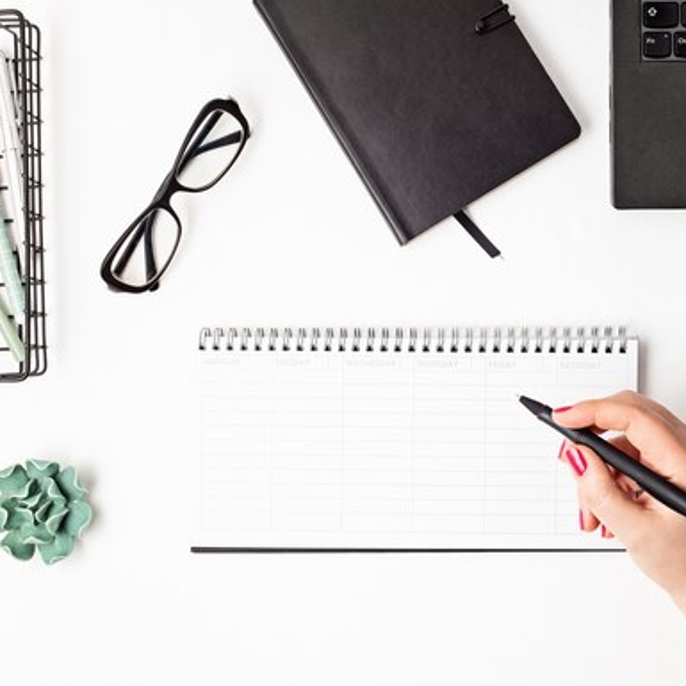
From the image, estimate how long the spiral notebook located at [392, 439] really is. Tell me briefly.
26.6 cm or so.

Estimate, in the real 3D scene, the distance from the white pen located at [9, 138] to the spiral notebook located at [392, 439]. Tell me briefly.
Best guess: 29.1 cm.

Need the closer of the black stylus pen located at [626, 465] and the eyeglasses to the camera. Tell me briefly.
It looks like the black stylus pen is nearer.

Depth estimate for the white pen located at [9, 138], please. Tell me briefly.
About 68.0 cm from the camera.

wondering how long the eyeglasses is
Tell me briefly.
I make the eyeglasses about 13.5 cm.

